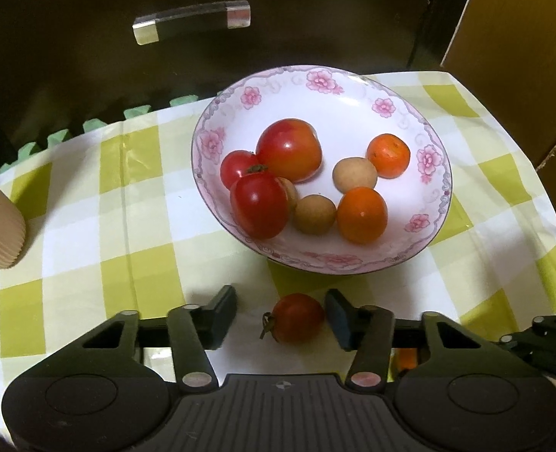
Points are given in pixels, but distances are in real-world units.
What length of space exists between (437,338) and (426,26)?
0.300 metres

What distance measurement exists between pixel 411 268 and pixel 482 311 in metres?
0.070

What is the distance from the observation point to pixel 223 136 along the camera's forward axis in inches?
7.80

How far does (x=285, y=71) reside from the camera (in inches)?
8.57

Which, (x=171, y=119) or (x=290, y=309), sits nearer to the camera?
(x=290, y=309)

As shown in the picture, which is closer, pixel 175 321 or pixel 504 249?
pixel 175 321

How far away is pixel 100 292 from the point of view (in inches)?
6.23

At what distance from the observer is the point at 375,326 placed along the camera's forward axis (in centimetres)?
8.9

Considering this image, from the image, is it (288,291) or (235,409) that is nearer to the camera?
(235,409)

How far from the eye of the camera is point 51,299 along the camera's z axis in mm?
150

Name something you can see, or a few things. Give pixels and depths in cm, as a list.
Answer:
- large red-orange tomato (289, 150): 16.9 cm
- small red tomato (298, 317): 14.2 cm
- white plate (361, 97): 22.5 cm

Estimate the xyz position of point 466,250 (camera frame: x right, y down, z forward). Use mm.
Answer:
(147, 19, 187)

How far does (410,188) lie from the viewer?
0.640ft

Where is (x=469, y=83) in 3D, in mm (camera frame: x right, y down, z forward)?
(558, -421, 621)

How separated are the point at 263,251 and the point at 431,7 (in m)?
0.288

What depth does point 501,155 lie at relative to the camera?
8.99 inches

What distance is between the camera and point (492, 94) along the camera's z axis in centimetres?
55.3

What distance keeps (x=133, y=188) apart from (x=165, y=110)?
0.085 meters
